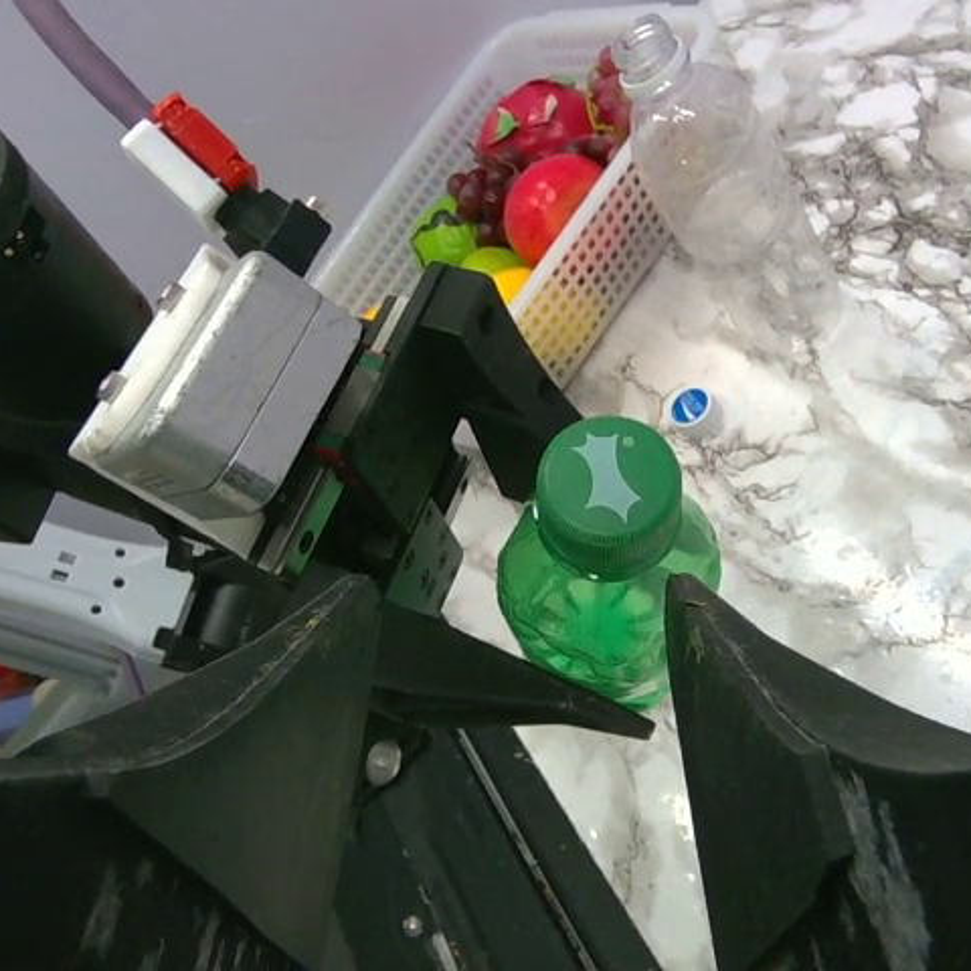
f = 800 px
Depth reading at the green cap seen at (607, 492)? 6.2 inches
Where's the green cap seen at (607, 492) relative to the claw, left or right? Right
